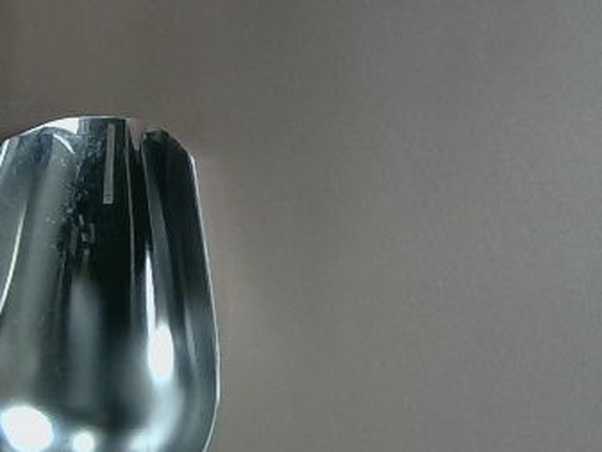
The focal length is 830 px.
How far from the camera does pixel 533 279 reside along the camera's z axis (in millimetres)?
328

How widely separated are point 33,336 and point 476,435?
0.574 feet

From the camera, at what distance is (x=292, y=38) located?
1.037 ft

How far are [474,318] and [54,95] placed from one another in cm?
18.5

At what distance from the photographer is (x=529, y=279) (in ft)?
1.08

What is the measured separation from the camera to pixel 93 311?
303mm

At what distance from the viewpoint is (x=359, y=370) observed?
0.33 metres

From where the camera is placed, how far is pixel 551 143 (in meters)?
0.32

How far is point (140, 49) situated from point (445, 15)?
118 millimetres

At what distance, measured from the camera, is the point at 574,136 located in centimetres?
32.3

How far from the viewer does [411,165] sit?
0.32 metres

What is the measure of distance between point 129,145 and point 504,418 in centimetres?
18.1

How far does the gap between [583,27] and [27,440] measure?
0.849 feet

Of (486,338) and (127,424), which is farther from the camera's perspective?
(486,338)

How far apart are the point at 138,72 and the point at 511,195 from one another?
6.00 inches

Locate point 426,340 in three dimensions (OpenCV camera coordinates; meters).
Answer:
(0.049, 0.045, 0.329)

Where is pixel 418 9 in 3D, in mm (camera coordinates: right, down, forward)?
(45, -83, 317)

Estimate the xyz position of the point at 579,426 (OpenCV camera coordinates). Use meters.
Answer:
(0.109, 0.078, 0.334)

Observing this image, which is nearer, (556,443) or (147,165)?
(147,165)

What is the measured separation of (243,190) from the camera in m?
0.32
